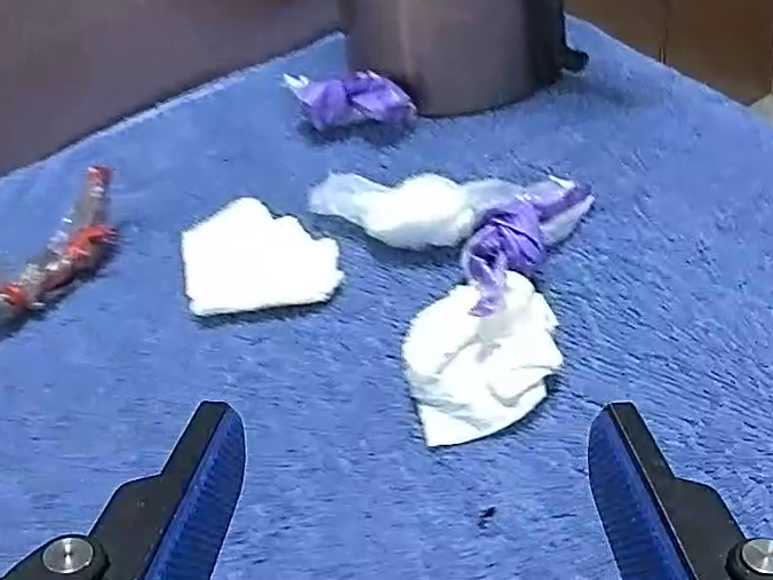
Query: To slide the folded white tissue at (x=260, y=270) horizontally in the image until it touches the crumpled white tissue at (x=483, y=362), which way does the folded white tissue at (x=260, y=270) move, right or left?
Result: Right
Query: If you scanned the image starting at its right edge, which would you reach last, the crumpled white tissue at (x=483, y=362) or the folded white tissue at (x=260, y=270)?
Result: The folded white tissue
